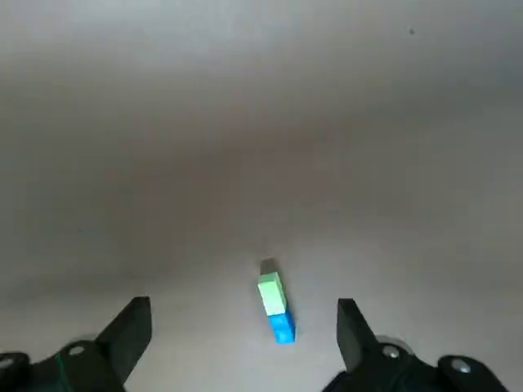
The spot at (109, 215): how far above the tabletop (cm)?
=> 0.0
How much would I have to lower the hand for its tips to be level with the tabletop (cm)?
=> 17.4
